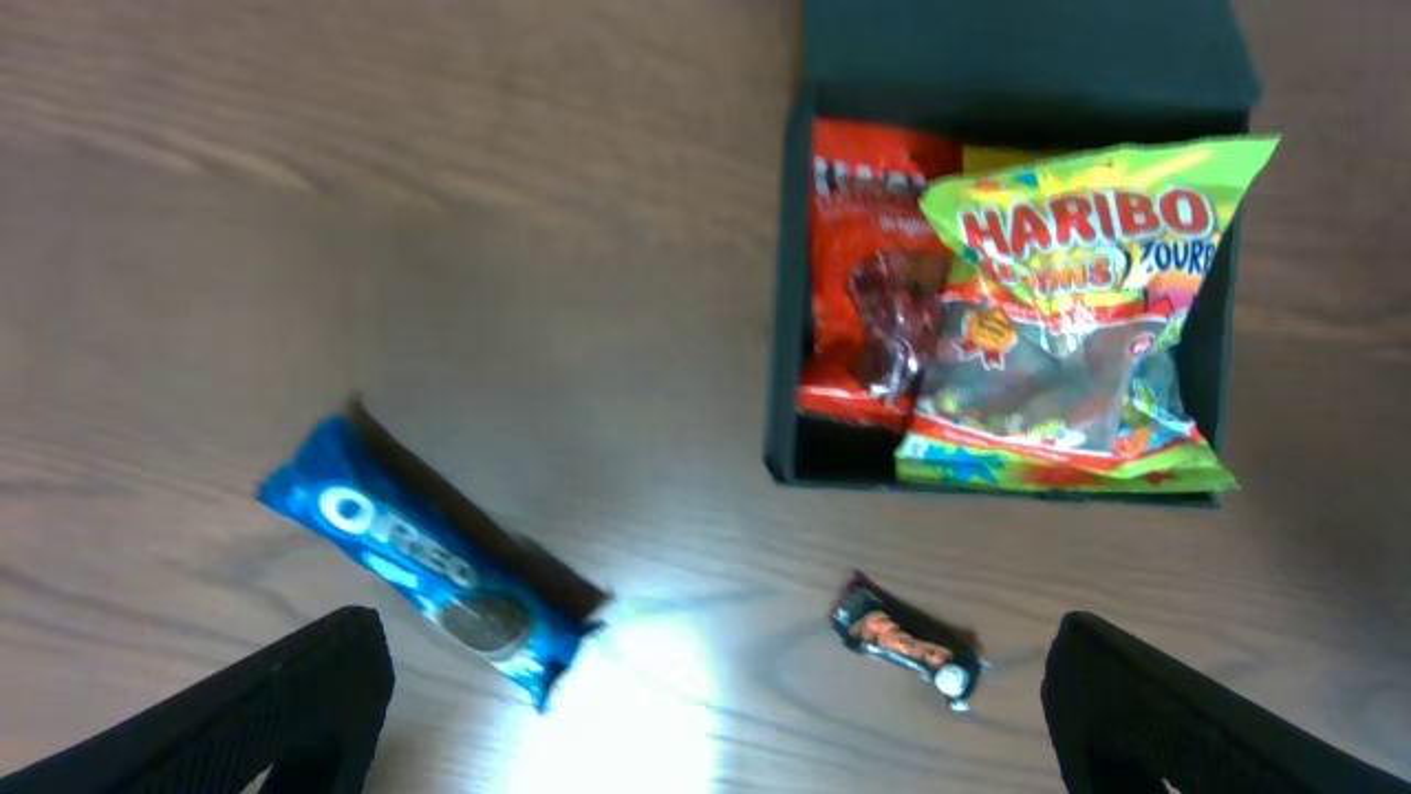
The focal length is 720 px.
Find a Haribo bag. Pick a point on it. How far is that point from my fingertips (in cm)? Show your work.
Where the fingertips would meet: at (704, 652), depth: about 9.5 cm
Haribo bag: at (1085, 232), depth: about 30.6 cm
Ahead = object depth - fingertip depth = 30.6 - 9.5 = 21.1 cm
Right of the fingertips: about 16.2 cm
Down from the fingertips: about -10.5 cm
Distance = sqrt(ahead^2 + right^2 + down^2) = sqrt(21.1^2 + 16.2^2 + (-10.5)^2) = 28.6 cm
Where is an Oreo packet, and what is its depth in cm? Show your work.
Location: (336, 488)
Opposite edges: (296, 453), (571, 660)
Size in the image = sqrt((571 - 296)^2 + (660 - 453)^2) = 344 px
True size: about 17.7 cm
Depth = focal length * true size / size in the image = 720 * 17.7 / 344 = 37.0 cm
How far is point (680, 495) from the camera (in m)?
0.396
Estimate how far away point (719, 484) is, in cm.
39.6
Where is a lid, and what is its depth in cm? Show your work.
Location: (1154, 51)
Opposite edges: (805, 55), (1246, 55)
Size in the image = 1246 - 805 = 441 px
True size: about 20.0 cm
Depth = focal length * true size / size in the image = 720 * 20.0 / 441 = 32.7 cm
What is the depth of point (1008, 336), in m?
0.321
